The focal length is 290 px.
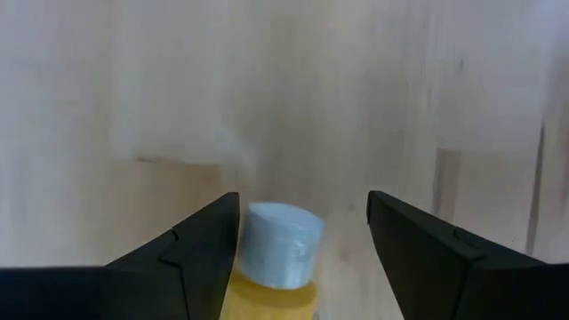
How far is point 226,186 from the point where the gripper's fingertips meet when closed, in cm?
3.5

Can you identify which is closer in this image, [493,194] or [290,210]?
[290,210]

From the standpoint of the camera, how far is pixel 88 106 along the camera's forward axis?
0.374 ft

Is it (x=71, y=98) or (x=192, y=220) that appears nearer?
(x=192, y=220)

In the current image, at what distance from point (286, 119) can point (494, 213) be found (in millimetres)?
98

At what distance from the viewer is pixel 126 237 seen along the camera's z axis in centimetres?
11.8

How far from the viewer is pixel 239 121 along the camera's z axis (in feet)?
0.383

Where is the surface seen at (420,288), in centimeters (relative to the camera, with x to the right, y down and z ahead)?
(3.6, 3.3, 7.4)

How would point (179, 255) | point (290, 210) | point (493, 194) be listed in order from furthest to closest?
point (493, 194), point (290, 210), point (179, 255)

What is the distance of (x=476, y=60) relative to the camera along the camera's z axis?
0.390ft

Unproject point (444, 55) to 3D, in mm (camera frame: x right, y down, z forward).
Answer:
(67, -43, 118)

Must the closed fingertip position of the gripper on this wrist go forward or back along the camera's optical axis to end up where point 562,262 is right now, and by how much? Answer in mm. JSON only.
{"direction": "forward", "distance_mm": 20}

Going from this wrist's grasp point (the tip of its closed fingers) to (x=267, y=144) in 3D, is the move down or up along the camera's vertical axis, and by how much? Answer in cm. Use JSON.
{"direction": "up", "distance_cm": 2.4}

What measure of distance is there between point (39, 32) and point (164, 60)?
0.160 feet

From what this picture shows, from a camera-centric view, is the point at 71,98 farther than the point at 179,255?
Yes

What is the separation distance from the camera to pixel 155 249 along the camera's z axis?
6.4 cm

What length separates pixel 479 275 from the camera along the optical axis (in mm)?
55

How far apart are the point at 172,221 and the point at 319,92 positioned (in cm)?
8.0

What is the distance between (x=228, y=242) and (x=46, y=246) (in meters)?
0.084

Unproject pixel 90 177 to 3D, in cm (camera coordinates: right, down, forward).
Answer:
(-7.7, 0.7, 11.6)

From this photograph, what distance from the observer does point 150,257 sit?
0.061 meters

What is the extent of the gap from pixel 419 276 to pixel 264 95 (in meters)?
0.082

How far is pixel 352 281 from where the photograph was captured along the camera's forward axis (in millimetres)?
123

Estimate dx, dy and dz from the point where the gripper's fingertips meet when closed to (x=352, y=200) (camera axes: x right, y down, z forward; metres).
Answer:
(0.019, -0.001, 0.012)

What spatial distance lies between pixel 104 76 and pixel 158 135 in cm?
3.1

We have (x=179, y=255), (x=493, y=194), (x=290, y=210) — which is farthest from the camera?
(x=493, y=194)

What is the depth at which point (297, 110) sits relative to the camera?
4.62 inches
